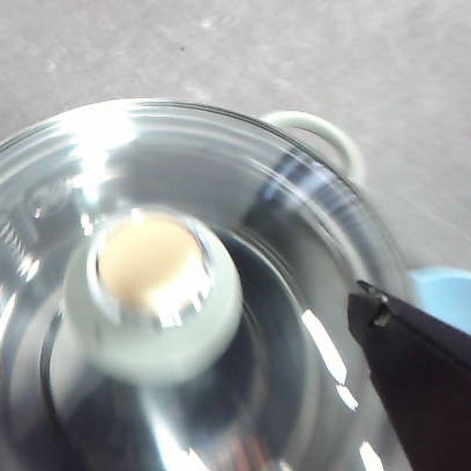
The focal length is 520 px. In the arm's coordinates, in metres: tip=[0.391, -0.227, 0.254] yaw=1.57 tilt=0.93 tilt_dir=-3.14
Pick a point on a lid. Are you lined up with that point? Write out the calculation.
Lid: at (204, 327)
Going straight down, the gripper lands at: (177, 375)
Error right in the image ~ 0.011 m
Error up in the image ~ 0.016 m
Image right, in the arm's axes = (cos(yaw), sin(yaw)) = (cos(1.57), sin(1.57)) = (0.001, 1.000)
Image up, in the arm's axes = (-sin(yaw), cos(yaw)) = (-1.000, 0.001)
Move = error right * image right + error up * image up = 0.011 * (0.001, 1.000) + 0.016 * (-1.000, 0.001) = (-0.016, 0.011) m
Target = tip + move = (0.391, -0.227) + (-0.016, 0.011) = (0.375, -0.216) m
Length of the move = sqrt((-0.016)**2 + 0.011**2) = 0.019 m
Lined up (within 0.02 m)? 0.019 < 0.02, so yes
